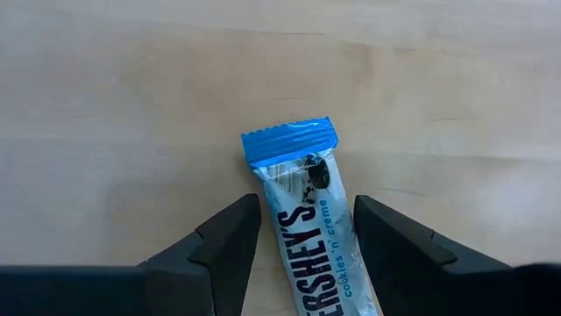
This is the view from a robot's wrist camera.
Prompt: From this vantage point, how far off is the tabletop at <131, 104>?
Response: 9.0 centimetres

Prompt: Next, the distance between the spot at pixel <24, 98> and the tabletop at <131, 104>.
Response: 3.2 centimetres

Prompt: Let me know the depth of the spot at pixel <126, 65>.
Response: 8.9 centimetres

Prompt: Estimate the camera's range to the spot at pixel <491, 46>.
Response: 10.2 centimetres

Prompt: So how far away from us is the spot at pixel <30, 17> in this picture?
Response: 8.6 centimetres

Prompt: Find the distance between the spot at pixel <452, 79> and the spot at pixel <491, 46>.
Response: 1.9 centimetres

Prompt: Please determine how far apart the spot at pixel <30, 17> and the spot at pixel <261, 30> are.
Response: 7.0 centimetres

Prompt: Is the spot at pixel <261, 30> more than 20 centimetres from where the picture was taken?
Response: No

